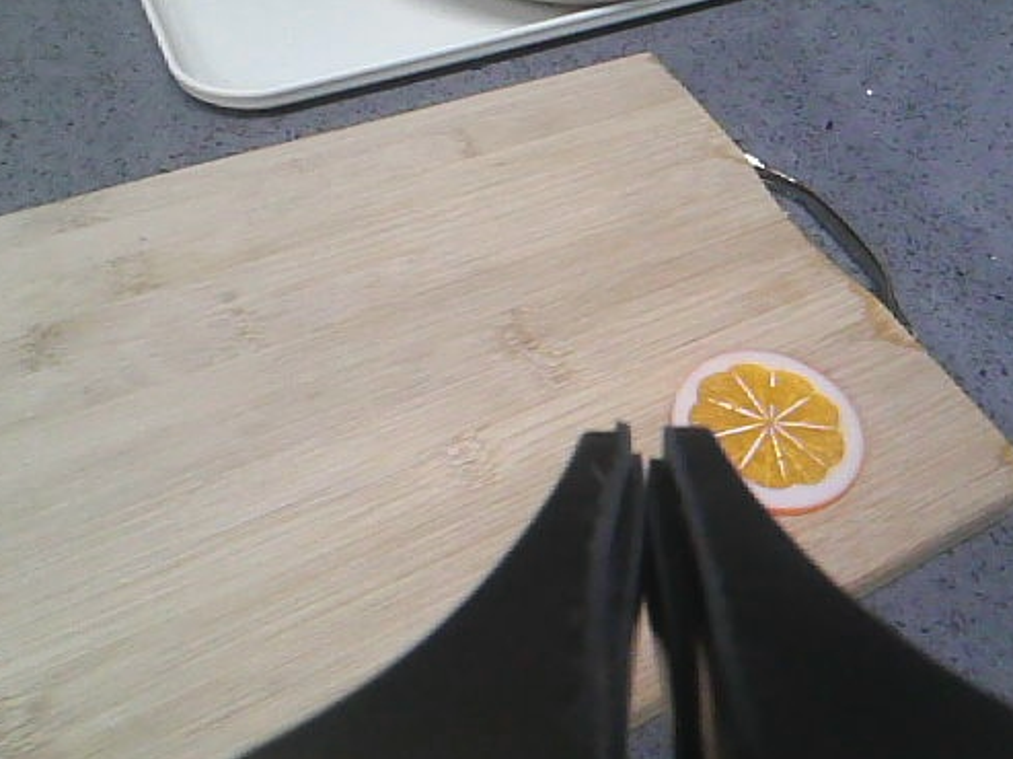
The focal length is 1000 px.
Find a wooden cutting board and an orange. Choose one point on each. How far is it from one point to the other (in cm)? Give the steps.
Wooden cutting board: at (298, 377), depth: about 31.0 cm
Orange: at (788, 428), depth: about 30.5 cm
Gap across the image: about 15.0 cm
Depth gap = 31.0 - 30.5 = 0.5 cm
Total distance = sqrt(gap across the image^2 + depth gap^2) = sqrt(15.0^2 + 0.5^2) = 15.0 cm
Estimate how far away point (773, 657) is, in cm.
7.1
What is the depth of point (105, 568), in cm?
26.3
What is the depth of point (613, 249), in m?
0.359
